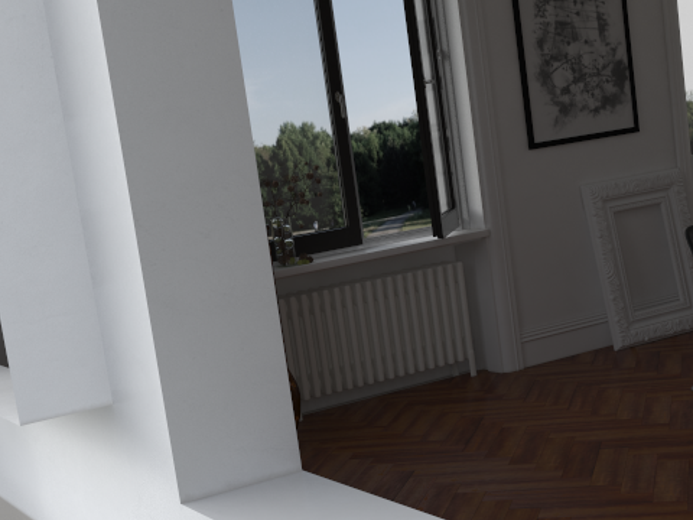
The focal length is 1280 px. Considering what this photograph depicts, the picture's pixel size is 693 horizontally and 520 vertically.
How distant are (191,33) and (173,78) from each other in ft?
0.33

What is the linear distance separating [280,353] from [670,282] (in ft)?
20.6

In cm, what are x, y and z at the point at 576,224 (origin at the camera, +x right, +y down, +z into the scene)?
(146, -22, 823)

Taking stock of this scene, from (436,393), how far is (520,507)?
2.45 m

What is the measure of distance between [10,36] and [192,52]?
1.30 metres

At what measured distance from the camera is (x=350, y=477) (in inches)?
238

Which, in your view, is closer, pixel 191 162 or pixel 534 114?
pixel 191 162

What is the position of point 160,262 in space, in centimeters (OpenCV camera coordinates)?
(-39, 1, 268)

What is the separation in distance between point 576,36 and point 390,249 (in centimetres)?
190

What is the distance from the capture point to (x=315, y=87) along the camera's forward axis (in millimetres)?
7612

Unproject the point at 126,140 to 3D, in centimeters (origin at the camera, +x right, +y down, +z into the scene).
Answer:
(-45, -24, 264)

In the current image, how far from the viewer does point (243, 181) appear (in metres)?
2.77

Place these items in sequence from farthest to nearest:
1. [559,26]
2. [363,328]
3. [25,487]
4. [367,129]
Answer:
[367,129]
[559,26]
[363,328]
[25,487]

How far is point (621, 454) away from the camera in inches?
228

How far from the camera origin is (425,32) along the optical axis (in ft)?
25.3

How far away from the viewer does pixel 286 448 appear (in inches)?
111

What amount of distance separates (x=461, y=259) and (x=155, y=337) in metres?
5.64

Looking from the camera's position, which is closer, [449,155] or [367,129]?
[449,155]

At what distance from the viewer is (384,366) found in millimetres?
7743

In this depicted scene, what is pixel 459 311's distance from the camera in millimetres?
8024

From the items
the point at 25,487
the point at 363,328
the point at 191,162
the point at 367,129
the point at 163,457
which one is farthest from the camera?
the point at 367,129

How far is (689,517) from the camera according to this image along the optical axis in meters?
4.81

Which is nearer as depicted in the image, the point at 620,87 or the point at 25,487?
the point at 25,487
